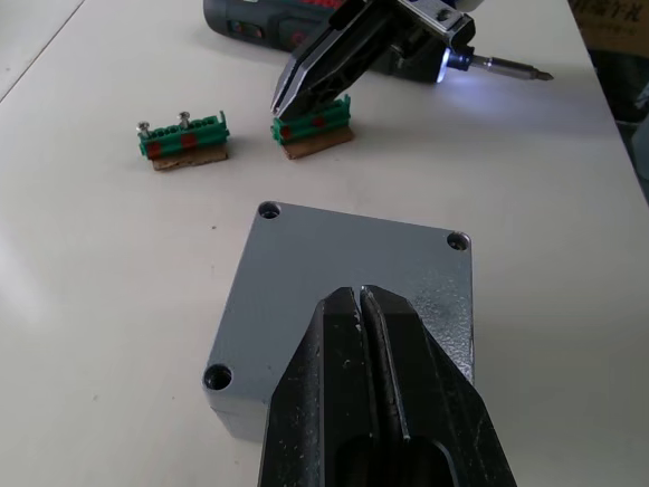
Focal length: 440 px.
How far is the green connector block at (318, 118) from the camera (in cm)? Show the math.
Real span ≈ 4.6 cm
Edges: (273, 134), (348, 109)
Apparent span = √((348 − 273)² + (134 − 109)²) = 79 px
Depth = focal length × real span ÷ apparent span = 440 × 4.6 ÷ 79 = 25.6 cm
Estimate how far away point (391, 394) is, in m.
0.063
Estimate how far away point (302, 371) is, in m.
0.070
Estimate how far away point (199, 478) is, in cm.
15.8
